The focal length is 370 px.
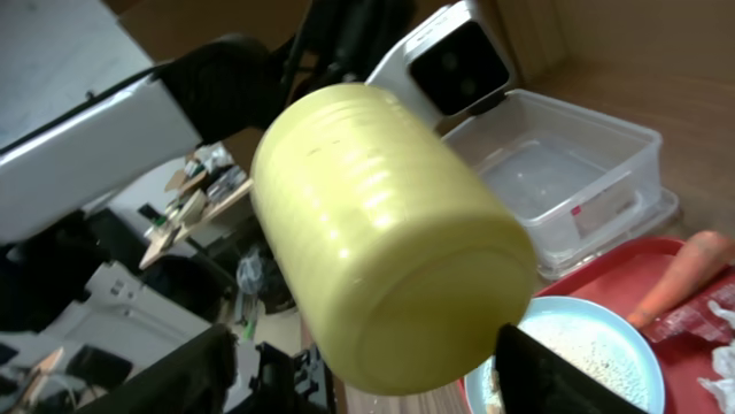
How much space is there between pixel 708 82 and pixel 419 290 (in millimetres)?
750

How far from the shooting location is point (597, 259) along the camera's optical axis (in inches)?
17.78

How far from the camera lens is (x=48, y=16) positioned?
217.2 cm

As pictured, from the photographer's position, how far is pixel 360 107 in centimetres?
11.7

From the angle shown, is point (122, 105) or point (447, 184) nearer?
point (447, 184)

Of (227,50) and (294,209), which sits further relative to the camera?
(227,50)

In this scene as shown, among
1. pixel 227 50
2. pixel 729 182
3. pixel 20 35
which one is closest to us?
pixel 227 50

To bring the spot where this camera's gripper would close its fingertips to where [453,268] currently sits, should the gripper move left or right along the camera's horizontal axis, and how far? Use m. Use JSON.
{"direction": "right", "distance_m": 0.020}

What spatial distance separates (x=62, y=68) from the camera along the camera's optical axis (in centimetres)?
229.5

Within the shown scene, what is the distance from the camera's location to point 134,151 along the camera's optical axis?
262mm

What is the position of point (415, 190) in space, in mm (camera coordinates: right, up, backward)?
(12, 3, -84)

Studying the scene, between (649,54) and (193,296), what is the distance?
257.3cm

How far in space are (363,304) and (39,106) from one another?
3.15 metres

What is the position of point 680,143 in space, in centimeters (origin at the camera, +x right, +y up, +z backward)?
(45.2, 8.9, -52.7)

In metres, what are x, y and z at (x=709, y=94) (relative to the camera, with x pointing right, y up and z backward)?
(0.523, 0.168, -0.559)

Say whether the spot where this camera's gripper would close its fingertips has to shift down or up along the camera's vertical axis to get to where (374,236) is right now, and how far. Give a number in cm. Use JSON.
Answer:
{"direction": "up", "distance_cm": 2.8}

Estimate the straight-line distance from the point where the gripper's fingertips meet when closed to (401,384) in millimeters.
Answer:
16

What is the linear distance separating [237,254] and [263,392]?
2232 millimetres

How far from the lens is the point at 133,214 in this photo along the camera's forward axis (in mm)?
2400

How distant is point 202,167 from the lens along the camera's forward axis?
214.3cm

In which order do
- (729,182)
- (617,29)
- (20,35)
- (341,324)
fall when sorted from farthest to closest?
(20,35), (617,29), (729,182), (341,324)

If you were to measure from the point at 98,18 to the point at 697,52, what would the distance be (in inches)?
110.94

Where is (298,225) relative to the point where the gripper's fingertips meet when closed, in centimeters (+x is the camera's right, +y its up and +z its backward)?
(-1.7, 3.0, -0.2)

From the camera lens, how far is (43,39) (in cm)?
221.5

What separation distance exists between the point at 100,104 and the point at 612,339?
0.50 m

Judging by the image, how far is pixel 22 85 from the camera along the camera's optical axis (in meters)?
2.30
